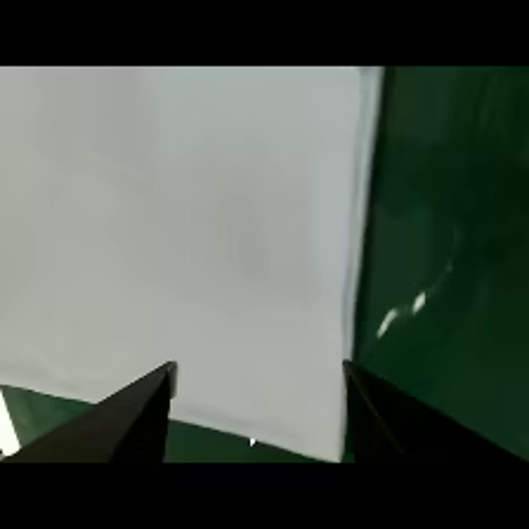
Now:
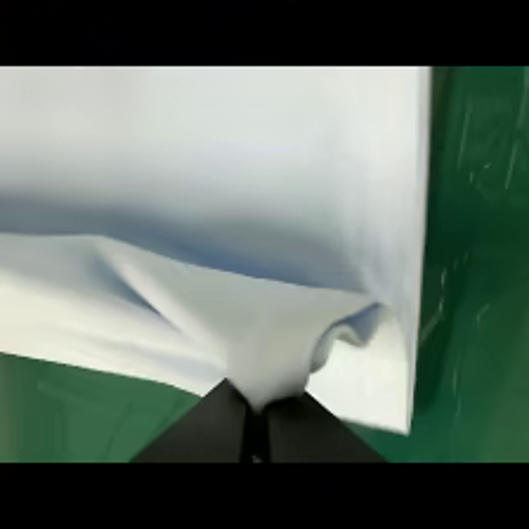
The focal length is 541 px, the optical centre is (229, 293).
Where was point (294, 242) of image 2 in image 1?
out of view
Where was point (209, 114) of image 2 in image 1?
out of view
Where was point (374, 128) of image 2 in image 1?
out of view
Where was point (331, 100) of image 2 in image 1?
out of view
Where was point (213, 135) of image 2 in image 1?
out of view
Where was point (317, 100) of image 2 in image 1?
out of view
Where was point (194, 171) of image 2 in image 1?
out of view
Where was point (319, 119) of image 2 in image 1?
out of view
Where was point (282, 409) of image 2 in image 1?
on the gripper
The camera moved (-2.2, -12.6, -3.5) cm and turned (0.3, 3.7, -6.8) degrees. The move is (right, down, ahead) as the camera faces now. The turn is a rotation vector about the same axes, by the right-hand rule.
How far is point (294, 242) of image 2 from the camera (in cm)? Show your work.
Same point in image 1: out of view, so can't triangulate
Estimated depth ≈ 22.1 cm
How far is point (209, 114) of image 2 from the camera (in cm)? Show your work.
Same point in image 1: out of view, so can't triangulate
Estimated depth ≈ 21.6 cm
